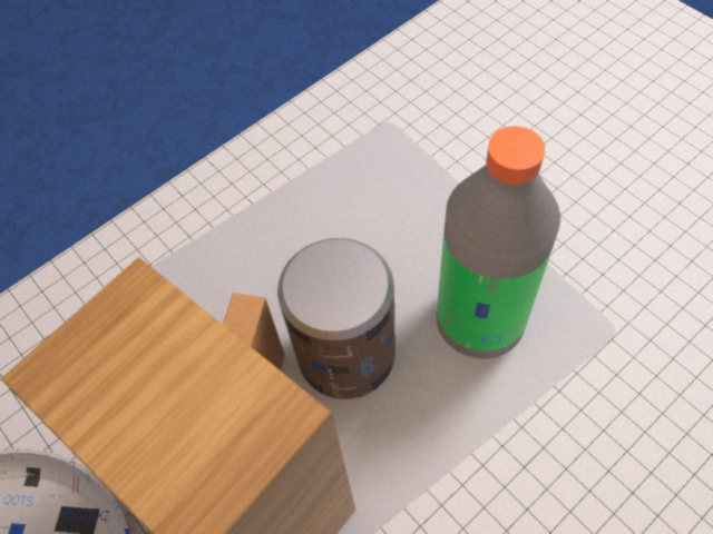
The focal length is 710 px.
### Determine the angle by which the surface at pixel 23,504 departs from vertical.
about 90°

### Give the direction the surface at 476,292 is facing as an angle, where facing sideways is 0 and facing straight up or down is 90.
about 0°

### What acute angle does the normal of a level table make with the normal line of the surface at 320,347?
about 90°

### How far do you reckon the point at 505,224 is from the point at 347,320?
about 11 cm

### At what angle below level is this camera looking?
about 59°

